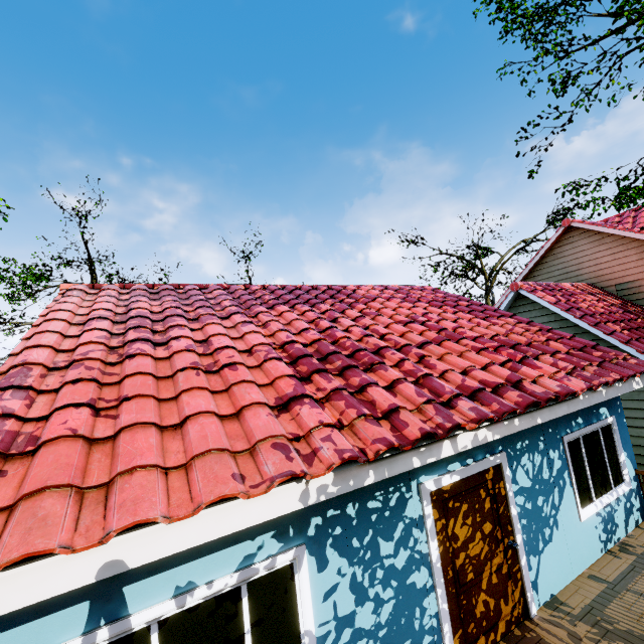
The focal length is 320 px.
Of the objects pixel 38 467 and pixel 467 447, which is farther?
pixel 467 447

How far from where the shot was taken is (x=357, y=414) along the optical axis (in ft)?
11.7

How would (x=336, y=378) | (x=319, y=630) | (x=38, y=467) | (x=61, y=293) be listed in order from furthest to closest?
1. (x=61, y=293)
2. (x=336, y=378)
3. (x=319, y=630)
4. (x=38, y=467)

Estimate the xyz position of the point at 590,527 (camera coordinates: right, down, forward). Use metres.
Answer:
(4.65, 3.57, 5.59)

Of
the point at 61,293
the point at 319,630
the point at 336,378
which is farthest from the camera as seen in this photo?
the point at 61,293

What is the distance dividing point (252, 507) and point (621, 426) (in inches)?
314

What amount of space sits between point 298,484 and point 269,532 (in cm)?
86

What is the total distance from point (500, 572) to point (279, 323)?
16.4 ft

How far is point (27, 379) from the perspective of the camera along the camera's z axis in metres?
3.40

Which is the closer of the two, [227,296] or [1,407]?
[1,407]

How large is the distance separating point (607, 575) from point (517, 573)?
188cm

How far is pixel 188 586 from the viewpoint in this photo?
2787mm

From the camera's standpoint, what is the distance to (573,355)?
6.54 m

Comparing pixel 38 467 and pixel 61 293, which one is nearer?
pixel 38 467

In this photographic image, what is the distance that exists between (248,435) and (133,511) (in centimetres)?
111

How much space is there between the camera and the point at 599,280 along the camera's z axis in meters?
13.5

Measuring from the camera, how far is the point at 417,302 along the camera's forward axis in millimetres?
8844

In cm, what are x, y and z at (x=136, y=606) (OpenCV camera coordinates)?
(-150, 230, 260)

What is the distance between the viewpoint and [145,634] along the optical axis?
262 centimetres

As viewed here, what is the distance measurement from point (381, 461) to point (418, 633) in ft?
7.69

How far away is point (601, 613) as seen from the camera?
4.47 metres

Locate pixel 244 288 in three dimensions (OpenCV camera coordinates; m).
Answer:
(-2.04, -0.88, 8.43)

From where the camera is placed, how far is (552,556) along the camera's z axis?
501 centimetres
